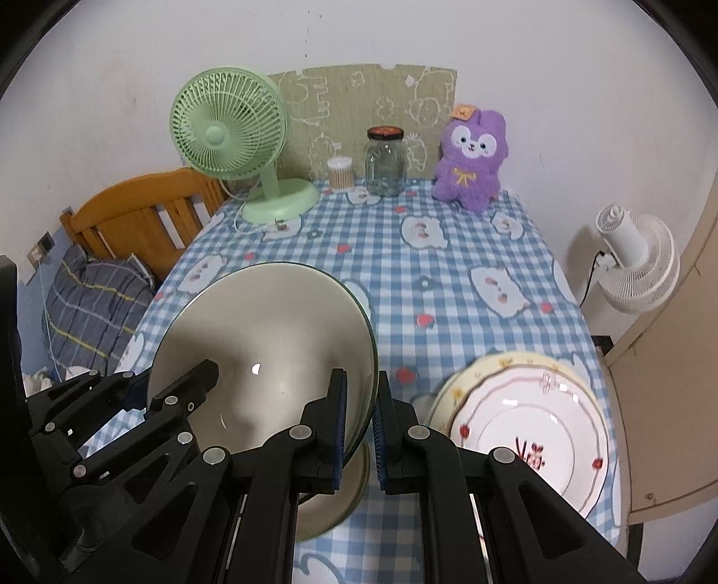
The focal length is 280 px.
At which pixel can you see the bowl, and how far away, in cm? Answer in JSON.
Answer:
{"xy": [269, 324], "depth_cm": 16.6}

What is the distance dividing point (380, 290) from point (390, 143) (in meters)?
0.296

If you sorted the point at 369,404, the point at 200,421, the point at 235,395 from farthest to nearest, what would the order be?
the point at 235,395 → the point at 200,421 → the point at 369,404

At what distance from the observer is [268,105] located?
12.06 inches

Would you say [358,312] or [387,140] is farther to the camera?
[387,140]

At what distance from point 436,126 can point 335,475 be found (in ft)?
2.046

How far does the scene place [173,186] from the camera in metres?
0.586

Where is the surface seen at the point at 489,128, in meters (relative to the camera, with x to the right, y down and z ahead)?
(0.257, -0.349, 0.405)

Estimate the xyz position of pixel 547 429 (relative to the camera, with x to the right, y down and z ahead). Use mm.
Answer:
(190, 119, 208)

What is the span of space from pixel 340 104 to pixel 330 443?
60.7 cm

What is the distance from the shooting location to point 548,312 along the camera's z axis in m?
0.329

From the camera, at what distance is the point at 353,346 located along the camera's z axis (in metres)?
0.135

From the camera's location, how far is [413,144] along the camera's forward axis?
1.705ft

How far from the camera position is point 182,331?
0.142 meters

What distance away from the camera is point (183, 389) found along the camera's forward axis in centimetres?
12.3

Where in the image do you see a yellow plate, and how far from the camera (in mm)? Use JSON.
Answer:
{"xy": [466, 377], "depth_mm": 241}

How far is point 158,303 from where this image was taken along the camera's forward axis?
15.16 inches

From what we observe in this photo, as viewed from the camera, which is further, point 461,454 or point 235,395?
point 235,395

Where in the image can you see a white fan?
[637, 265]

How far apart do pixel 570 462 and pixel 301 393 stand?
10.41 inches
